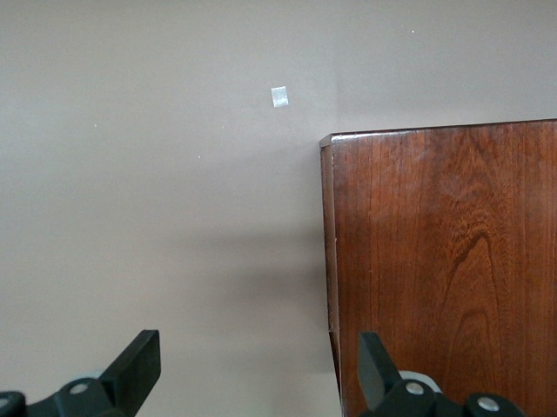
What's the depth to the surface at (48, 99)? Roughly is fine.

approximately 563 mm

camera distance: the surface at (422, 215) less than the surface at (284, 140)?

yes

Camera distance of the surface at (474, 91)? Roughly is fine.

approximately 532 mm

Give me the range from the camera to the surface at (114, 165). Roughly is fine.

approximately 577 mm

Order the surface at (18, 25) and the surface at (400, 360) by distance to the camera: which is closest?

the surface at (400, 360)

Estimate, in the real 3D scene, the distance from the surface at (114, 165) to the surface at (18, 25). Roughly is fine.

approximately 265 mm

